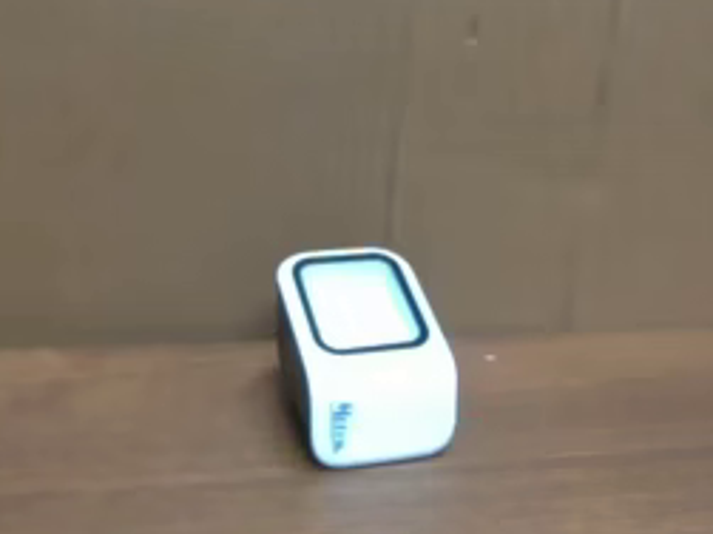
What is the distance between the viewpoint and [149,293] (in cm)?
66.2

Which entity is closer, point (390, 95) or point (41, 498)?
point (41, 498)

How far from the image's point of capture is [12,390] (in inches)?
23.45

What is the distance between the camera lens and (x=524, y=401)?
62.2cm

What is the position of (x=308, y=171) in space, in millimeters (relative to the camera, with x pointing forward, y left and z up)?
(642, 34, 66)

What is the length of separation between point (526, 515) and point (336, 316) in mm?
156

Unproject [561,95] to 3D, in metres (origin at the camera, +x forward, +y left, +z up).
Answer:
(0.648, -0.142, 0.120)

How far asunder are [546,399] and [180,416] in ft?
0.800

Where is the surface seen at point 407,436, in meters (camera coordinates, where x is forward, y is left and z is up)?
(0.546, -0.030, -0.099)

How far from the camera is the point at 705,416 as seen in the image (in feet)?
2.042

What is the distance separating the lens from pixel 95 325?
66.5 cm

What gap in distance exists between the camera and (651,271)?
0.719 meters

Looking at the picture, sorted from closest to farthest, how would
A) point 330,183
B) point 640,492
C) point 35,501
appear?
point 35,501 < point 640,492 < point 330,183

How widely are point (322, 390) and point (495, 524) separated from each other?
119 mm

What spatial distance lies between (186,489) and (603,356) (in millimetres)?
332

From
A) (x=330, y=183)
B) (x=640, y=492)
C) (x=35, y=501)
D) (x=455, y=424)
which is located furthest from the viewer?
(x=330, y=183)

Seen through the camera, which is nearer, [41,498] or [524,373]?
[41,498]

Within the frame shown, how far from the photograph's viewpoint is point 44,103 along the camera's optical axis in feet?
1.955

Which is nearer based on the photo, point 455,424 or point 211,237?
point 455,424

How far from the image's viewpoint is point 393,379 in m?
0.531

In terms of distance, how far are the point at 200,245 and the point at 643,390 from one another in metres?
0.326

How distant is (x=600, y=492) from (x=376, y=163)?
262mm

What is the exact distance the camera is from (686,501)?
21.12 inches
